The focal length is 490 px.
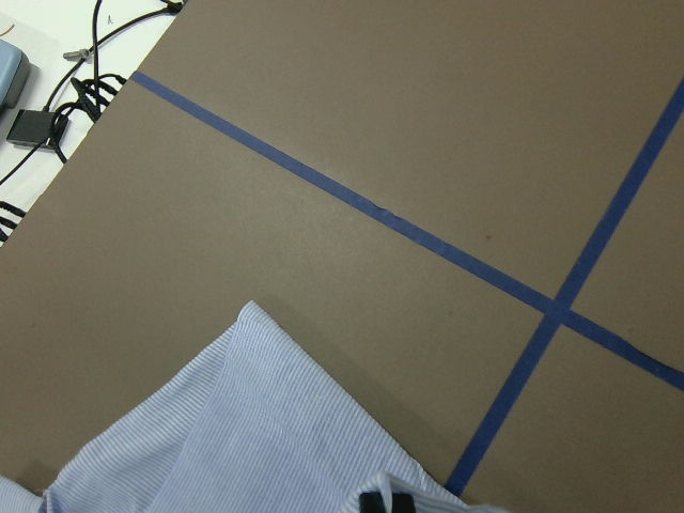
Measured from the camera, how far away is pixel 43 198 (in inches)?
16.82

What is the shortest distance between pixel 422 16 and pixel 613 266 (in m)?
0.234

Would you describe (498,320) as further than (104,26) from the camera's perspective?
No

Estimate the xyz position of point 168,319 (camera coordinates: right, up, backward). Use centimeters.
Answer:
(-12.7, -4.7, -35.9)

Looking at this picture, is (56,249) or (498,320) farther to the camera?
(56,249)

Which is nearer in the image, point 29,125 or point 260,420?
point 260,420

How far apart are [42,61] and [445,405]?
0.664 meters

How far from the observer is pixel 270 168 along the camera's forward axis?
1.233ft

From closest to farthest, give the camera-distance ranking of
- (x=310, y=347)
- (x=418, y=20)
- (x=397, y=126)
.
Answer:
(x=310, y=347) < (x=397, y=126) < (x=418, y=20)

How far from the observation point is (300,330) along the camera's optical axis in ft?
1.084

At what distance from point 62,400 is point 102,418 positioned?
0.039m

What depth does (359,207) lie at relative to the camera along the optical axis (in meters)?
0.347

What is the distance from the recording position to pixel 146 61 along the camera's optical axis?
17.51 inches

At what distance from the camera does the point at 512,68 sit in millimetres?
349

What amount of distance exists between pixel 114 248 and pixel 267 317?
15.2cm

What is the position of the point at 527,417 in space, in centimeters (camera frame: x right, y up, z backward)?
(10.4, -9.2, -28.0)

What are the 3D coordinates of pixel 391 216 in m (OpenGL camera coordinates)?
(0.033, 0.026, -0.339)

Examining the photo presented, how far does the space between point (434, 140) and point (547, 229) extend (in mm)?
99

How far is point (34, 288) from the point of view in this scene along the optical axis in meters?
0.400

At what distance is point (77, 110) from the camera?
1.939ft

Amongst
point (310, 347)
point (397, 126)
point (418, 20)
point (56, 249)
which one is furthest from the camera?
point (56, 249)

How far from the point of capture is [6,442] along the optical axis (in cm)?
36.2

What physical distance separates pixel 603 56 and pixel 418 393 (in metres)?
0.258
